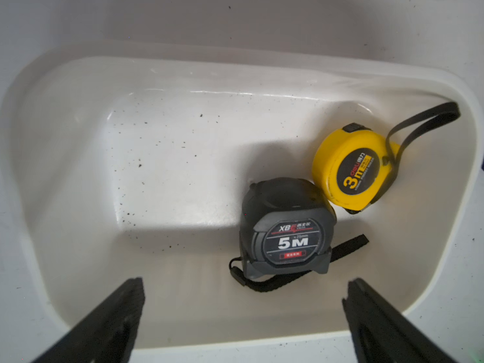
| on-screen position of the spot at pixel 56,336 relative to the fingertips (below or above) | below |
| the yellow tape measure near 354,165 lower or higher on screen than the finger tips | higher |
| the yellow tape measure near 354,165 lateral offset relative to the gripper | 7.8 cm right |
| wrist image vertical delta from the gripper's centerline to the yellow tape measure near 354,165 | 1.5 cm up |
